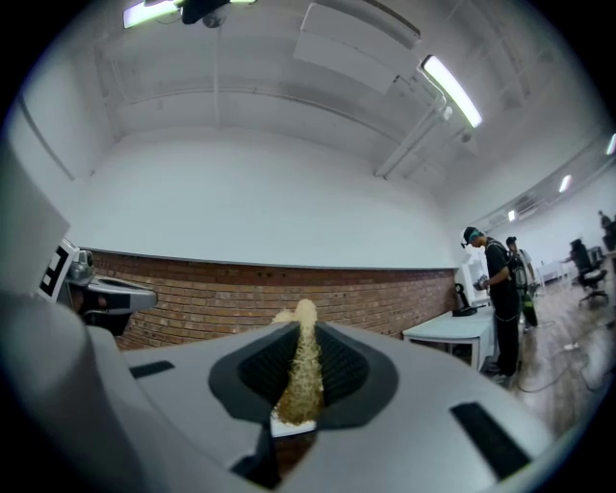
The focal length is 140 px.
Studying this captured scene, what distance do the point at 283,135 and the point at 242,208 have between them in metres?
1.23

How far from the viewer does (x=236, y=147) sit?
124.5 centimetres

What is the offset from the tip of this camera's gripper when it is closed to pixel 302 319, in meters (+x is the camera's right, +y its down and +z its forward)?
(0.001, 0.005, 0.008)

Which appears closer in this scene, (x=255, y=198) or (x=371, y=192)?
(x=255, y=198)

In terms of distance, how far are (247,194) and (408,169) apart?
2653 millimetres

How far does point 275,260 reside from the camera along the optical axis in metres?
1.01

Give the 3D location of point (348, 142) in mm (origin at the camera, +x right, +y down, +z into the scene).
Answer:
(540, -1466, 1714)

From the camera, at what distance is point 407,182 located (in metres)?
2.22

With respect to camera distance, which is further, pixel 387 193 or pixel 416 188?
pixel 416 188

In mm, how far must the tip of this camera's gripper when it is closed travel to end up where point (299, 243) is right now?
1022

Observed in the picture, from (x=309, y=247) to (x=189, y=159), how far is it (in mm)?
1453

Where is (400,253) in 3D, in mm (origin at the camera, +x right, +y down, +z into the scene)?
(1024, 52, 1481)

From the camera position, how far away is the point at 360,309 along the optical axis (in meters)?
1.25

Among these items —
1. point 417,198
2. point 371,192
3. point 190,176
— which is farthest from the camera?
point 417,198

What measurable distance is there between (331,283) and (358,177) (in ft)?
4.50

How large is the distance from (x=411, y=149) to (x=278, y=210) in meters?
1.86

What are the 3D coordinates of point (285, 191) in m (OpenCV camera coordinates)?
(-0.220, -0.523, 1.250)

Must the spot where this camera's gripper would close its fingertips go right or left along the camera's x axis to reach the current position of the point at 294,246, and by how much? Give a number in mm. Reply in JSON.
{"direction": "left", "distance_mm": 112}

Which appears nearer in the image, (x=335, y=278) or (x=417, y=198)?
(x=335, y=278)

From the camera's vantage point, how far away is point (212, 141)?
46.42 inches

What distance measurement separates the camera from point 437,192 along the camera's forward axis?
8.274 feet

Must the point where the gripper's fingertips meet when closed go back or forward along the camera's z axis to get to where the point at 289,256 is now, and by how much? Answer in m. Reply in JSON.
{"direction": "forward", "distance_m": 0.950}

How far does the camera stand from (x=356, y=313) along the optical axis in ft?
4.00

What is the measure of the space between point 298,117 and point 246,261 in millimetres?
1712

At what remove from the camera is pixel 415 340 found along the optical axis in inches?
47.89

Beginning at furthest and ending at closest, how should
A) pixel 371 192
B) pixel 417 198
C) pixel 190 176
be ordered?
pixel 417 198, pixel 371 192, pixel 190 176

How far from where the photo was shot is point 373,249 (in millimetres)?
1355
